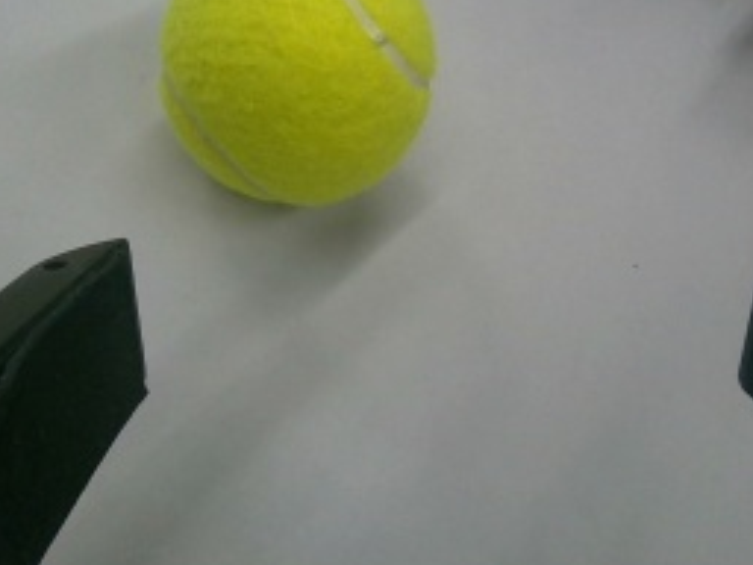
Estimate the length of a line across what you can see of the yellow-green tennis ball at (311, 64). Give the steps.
Physical size ≈ 5.9 cm
Edges: (166, 64), (433, 64)
Size in the image = 433 − 166 = 267 px
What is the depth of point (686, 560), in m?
0.17
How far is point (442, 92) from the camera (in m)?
0.22
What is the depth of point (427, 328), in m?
0.18
